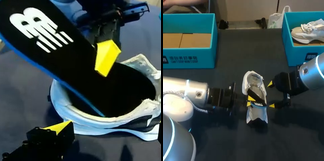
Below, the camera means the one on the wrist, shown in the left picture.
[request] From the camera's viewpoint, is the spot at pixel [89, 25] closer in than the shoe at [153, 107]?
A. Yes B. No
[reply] B
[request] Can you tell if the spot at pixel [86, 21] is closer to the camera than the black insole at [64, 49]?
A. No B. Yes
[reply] A
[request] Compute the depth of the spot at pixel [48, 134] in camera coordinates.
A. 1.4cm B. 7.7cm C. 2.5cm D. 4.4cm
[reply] B
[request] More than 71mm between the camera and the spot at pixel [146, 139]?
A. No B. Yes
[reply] B
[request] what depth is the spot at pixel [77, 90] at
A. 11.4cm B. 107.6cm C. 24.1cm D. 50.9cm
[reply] A
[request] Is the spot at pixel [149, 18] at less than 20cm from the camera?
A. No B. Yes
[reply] A
